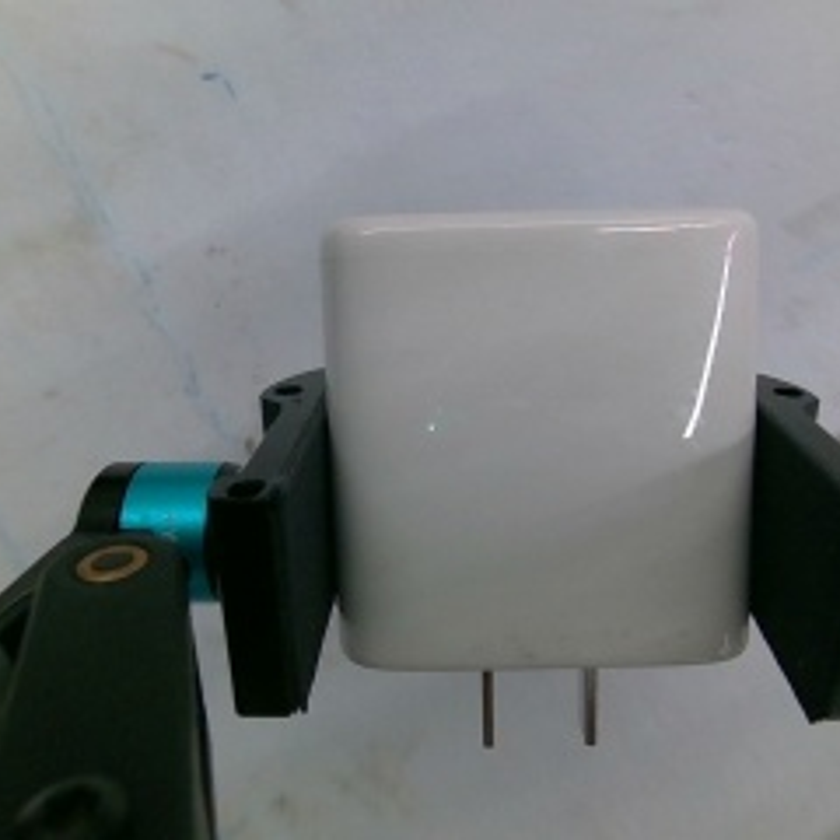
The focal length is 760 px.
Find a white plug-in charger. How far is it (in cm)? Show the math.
Position in the image: (540, 337)
Edge pixels: (539, 214), (546, 665)
Apparent span = sqrt((546 - 539)**2 + (665 - 214)**2) = 451 px
Real span ~ 5.3 cm
Depth = focal length * real span / apparent span = 760 * 5.3 / 451 = 8.9 cm
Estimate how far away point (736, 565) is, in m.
0.09
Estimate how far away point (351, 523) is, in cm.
9.0
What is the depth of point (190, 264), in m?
0.16
